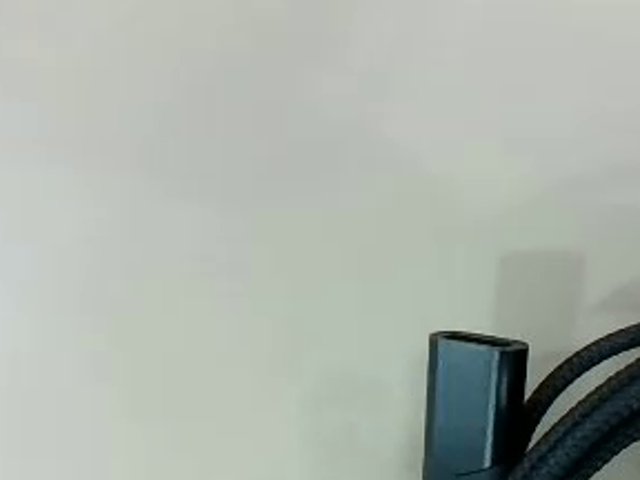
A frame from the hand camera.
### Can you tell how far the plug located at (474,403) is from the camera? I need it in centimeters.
12.6 cm.

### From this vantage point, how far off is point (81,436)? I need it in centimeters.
20.5 cm.

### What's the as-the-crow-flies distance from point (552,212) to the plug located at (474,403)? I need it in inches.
2.1 in.

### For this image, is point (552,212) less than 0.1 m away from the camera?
No.

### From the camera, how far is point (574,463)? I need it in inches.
4.6 in.

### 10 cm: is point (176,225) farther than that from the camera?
Yes.

